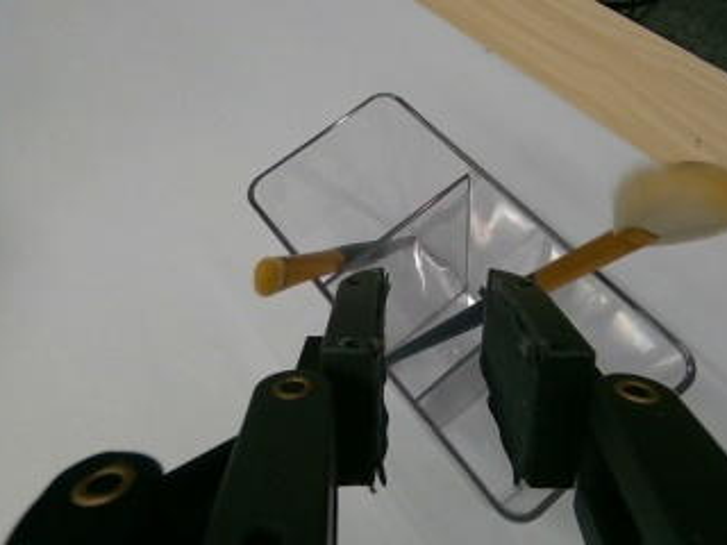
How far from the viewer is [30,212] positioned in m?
0.319

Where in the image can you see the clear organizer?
(303,171)

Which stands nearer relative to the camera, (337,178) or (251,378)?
(337,178)

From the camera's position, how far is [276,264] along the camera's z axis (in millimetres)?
115

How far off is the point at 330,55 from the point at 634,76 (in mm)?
195

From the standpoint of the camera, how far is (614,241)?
0.117 metres

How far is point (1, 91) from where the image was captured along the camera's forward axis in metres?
0.375

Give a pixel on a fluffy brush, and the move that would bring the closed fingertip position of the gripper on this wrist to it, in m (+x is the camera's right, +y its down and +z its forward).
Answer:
[675, 205], offset (0.050, -0.020, -0.013)

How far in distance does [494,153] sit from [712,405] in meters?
0.159

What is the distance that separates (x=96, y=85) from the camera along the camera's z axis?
0.358m

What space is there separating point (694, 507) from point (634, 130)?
0.292 m

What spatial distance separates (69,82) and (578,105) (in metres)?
0.354

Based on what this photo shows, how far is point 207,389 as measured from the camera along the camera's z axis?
0.246 meters

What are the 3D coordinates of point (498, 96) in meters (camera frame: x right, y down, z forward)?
(0.080, -0.104, 0.286)

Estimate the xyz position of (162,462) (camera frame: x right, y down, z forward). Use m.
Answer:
(-0.094, 0.089, 0.236)

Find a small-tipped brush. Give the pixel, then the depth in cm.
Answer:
[296, 271], 12.2 cm

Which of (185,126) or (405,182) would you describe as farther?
(185,126)

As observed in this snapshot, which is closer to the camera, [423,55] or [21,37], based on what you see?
[423,55]

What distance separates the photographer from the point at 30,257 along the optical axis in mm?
304

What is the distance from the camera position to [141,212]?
30.1 cm
